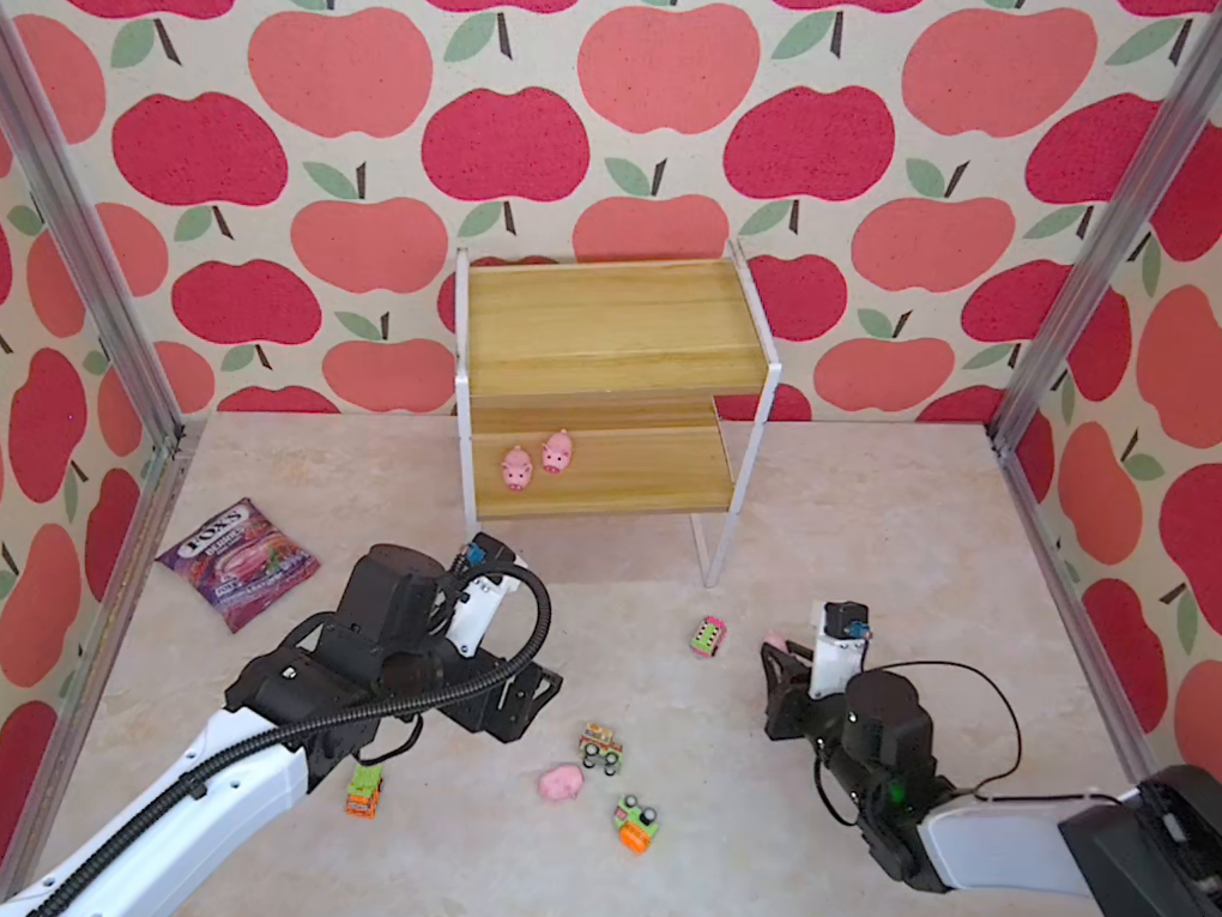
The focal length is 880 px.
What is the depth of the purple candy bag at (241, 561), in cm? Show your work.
Physical size ≈ 11.8 cm
Endpoints: (206, 597), (276, 525)
Size in the image = √((276 - 206)² + (597 - 525)²) = 100 px
Depth = focal length · physical size / size in the image = 880 · 11.8 / 100 = 103.8 cm
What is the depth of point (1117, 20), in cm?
86.6
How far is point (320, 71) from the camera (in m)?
0.909
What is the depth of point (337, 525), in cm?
113.3
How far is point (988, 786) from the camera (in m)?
0.683
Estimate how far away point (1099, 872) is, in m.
0.484
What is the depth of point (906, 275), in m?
1.096
